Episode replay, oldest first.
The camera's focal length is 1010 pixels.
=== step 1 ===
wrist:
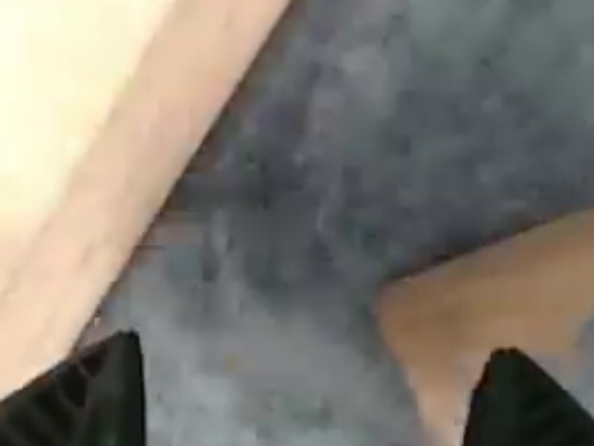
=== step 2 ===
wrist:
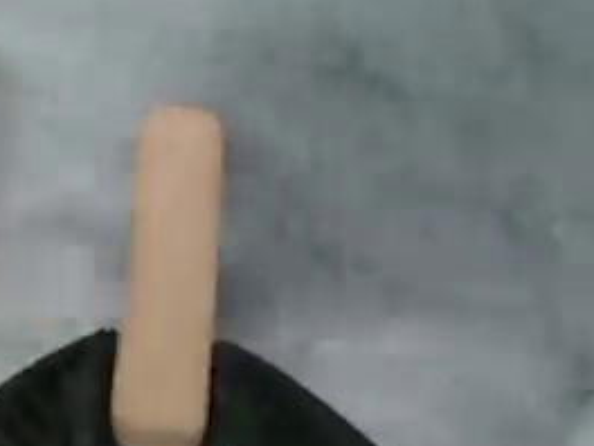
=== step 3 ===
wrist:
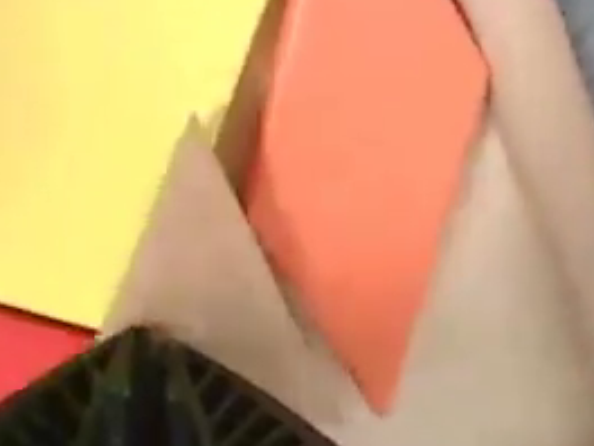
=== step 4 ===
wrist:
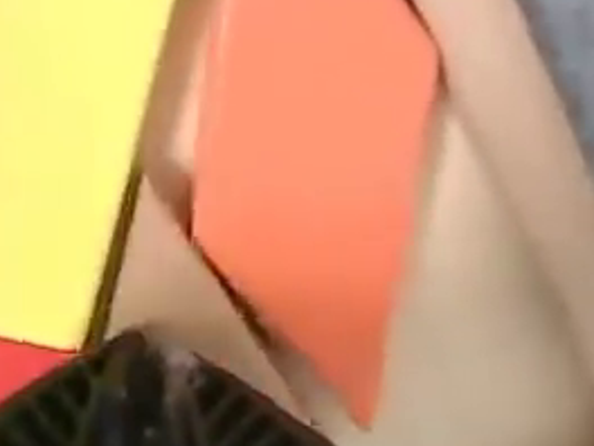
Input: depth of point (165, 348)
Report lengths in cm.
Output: 12.4
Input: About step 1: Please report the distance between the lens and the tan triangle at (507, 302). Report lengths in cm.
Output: 12.7
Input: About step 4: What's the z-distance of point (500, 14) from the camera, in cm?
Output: 11.6
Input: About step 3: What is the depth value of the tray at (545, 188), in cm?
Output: 13.3
